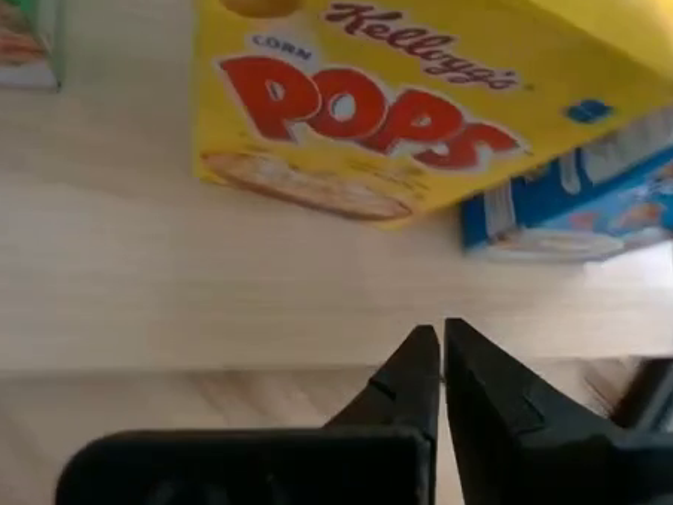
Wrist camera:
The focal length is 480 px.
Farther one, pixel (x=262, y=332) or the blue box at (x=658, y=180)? pixel (x=262, y=332)
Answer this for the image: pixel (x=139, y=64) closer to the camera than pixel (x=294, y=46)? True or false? false
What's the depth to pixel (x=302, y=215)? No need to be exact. about 0.18 m
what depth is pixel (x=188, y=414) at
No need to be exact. about 0.20 m
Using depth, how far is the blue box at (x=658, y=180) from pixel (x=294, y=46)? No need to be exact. about 0.09 m
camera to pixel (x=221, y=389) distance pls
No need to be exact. about 0.21 m
